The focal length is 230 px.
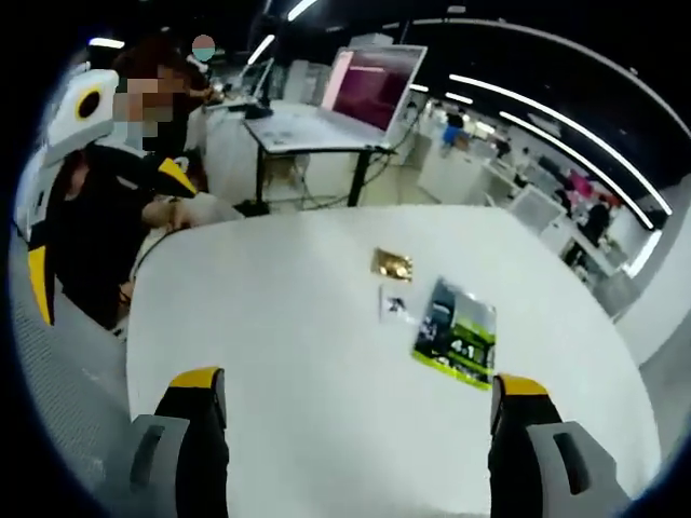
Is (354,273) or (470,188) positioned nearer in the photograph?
(354,273)

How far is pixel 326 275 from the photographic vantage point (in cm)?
30.1

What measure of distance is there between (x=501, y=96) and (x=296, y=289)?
183.27 inches

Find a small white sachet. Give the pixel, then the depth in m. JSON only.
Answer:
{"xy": [395, 304], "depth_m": 0.289}

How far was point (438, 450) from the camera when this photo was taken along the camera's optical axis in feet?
0.526

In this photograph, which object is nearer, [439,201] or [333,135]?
[333,135]

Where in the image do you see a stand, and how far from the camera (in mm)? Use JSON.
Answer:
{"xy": [311, 132], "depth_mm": 399}

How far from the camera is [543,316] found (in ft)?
1.159

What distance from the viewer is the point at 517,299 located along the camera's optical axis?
37.1cm

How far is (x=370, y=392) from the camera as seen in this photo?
199mm

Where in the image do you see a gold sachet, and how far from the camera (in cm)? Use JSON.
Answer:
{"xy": [392, 263], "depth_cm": 34.9}

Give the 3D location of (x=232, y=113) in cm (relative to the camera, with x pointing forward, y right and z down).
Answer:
(106.7, -83.6, -101.9)

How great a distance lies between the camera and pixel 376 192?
2.285 metres

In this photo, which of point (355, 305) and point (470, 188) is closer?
point (355, 305)

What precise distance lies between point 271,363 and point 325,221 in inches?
10.47

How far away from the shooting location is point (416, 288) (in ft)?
1.059

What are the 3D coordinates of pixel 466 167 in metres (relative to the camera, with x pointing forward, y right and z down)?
(2.108, 1.151, -1.096)

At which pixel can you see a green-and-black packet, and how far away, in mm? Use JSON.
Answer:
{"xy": [456, 335], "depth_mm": 272}

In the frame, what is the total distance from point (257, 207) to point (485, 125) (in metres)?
3.974

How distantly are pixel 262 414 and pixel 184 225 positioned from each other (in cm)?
45.3

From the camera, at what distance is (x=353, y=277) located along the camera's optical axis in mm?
310
